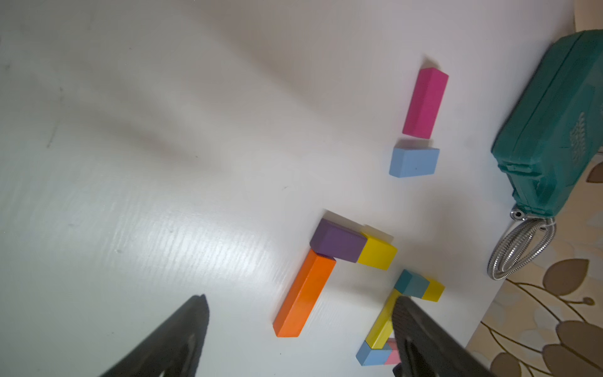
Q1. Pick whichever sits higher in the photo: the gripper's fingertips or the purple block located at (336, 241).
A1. The purple block located at (336, 241) is higher in the photo.

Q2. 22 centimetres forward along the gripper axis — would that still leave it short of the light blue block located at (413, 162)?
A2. No

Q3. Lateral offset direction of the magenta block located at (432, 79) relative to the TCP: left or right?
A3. To center on the magenta block located at (432, 79), the arm must translate right.

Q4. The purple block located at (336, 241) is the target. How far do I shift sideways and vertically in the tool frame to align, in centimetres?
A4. To line the gripper up with the purple block located at (336, 241) in its own frame, it should move 3.5 centimetres to the right and 5.0 centimetres down.

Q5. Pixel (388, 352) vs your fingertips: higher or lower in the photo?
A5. In the photo, pixel (388, 352) appears lower than the fingertips.

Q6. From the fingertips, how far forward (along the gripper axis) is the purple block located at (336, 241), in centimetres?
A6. Along where the gripper points, the separation between its tips and the purple block located at (336, 241) is 10.1 centimetres.

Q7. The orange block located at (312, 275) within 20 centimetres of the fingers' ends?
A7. Yes

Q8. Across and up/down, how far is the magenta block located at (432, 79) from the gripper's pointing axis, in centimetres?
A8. To center the magenta block located at (432, 79) on the tool axis, the gripper moves 12.6 centimetres to the right and 8.4 centimetres up.

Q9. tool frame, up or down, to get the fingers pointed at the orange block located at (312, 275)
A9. In the gripper's frame, the vertical direction toward the orange block located at (312, 275) is down.

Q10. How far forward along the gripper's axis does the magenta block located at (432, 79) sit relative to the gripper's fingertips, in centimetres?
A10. The along-axis distance from the fingertips to the magenta block located at (432, 79) works out to 16.2 centimetres.

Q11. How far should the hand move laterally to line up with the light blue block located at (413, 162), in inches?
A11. Taken left-right from the claw, the light blue block located at (413, 162) is located 4.8 inches to the right.

